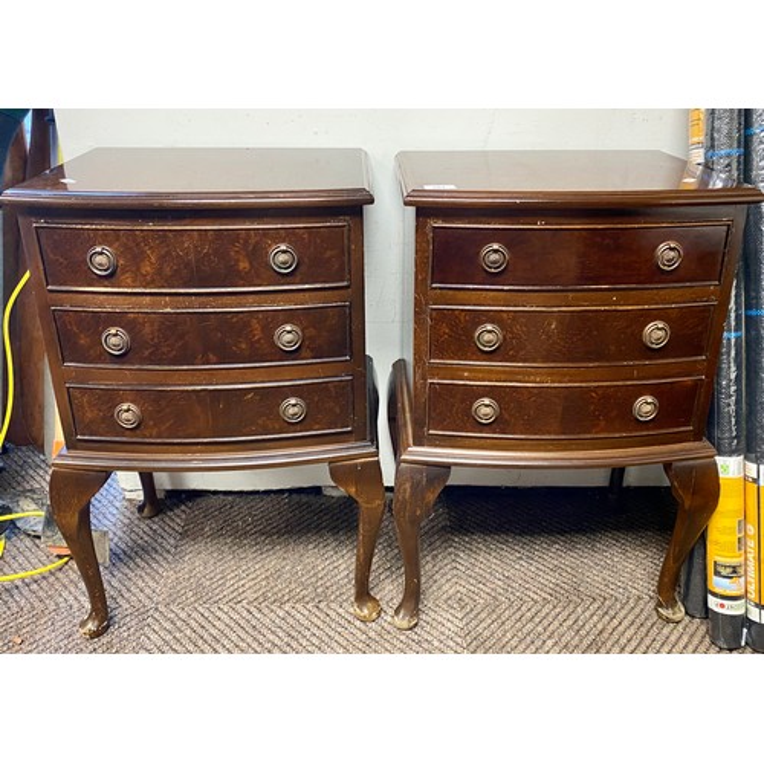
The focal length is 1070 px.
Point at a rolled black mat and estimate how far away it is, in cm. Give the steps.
Position in the image: (732, 347)
Edge pixels: (728, 109), (728, 645)
Size in pixels = 645 - 109 = 536 px
Real size: about 74.2 cm
Distance = focal length * real size / size in pixels = 1070 * 74.2 / 536 = 148.1 cm
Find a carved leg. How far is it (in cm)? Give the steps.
Position in the image: (81, 537)
Edge pixels: (69, 469), (98, 634)
Size in pixels = sqrt((98 - 69)^2 + (634 - 469)^2) = 168 px
Real size: about 23.1 cm
Distance = focal length * real size / size in pixels = 1070 * 23.1 / 168 = 147.1 cm
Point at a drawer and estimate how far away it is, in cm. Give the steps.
Position in the image: (194, 257)
Edge pixels: (45, 257), (347, 257)
Size in pixels = 347 - 45 = 302 px
Real size: about 37.7 cm
Distance = focal length * real size / size in pixels = 1070 * 37.7 / 302 = 133.6 cm
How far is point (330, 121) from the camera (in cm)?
159.4
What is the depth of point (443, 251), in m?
1.315
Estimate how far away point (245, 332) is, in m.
1.366
